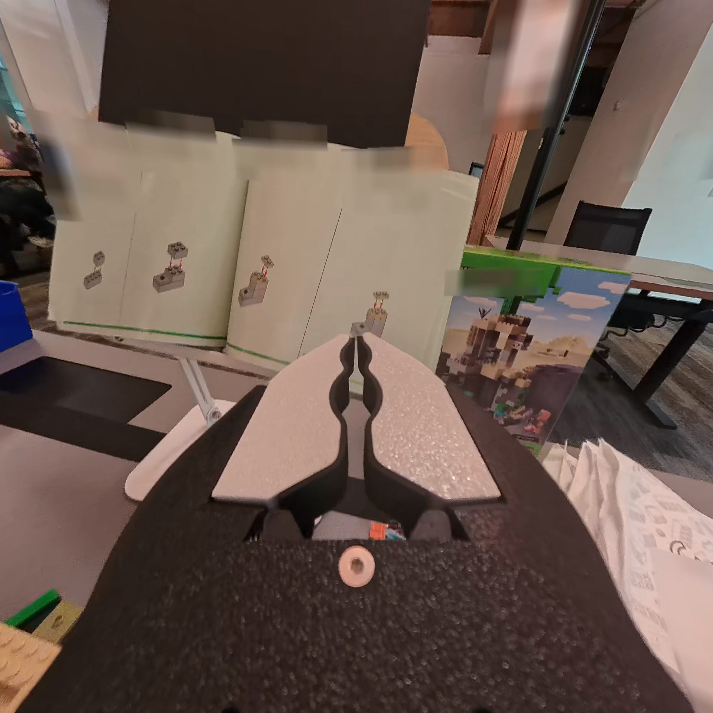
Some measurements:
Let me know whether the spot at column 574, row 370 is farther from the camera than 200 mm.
yes
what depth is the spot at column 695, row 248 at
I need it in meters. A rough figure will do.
3.50 m
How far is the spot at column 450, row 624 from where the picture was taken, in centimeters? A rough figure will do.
4 cm
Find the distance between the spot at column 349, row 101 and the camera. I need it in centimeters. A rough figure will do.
24 cm
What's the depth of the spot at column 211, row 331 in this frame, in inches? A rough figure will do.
10 in
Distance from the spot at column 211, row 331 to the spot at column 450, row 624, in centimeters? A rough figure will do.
27 cm
